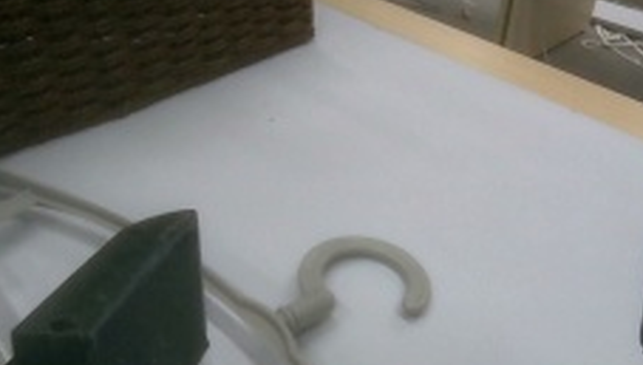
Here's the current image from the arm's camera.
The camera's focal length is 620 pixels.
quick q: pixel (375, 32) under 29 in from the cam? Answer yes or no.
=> yes
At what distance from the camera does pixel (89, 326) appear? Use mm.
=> It's 67 mm away.
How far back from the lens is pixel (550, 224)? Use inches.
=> That's 13.5 in.
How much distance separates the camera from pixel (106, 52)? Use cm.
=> It's roughly 40.3 cm from the lens.
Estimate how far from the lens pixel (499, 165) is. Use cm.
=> Roughly 38.9 cm.
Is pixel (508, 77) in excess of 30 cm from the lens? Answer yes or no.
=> yes
